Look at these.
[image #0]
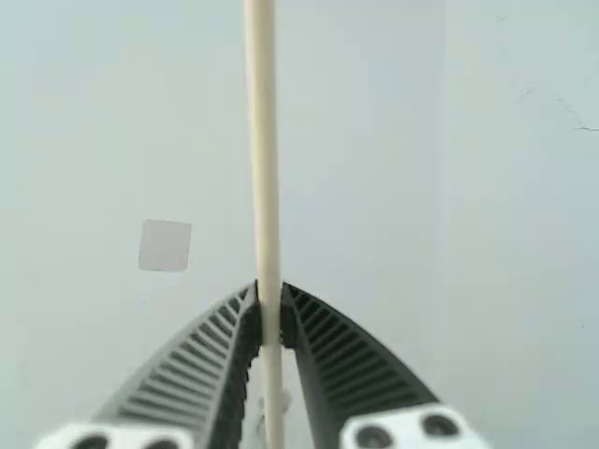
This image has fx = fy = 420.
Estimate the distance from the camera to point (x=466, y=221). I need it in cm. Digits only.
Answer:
56.9
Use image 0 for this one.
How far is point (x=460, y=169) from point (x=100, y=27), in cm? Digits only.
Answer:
49.1
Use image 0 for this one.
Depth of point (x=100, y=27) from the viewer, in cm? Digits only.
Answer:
52.1
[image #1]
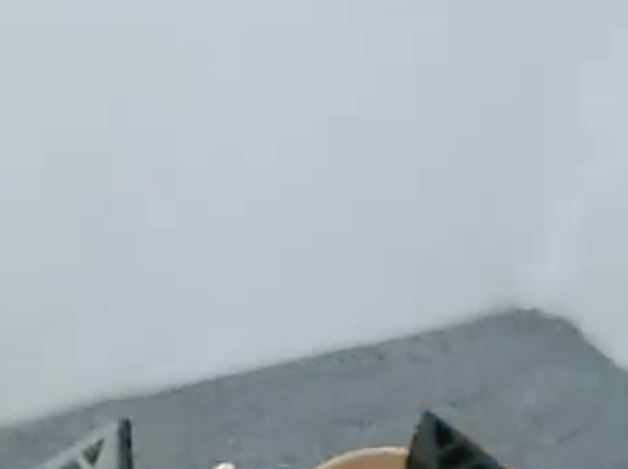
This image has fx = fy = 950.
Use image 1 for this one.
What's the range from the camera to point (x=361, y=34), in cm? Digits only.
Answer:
57.7
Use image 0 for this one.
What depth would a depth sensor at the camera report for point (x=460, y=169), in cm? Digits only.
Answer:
56.5
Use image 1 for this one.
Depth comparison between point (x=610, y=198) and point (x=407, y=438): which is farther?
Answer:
point (x=610, y=198)
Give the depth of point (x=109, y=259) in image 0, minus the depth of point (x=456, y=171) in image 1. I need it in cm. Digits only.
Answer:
-16.8
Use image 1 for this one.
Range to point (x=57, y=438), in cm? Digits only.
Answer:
52.9
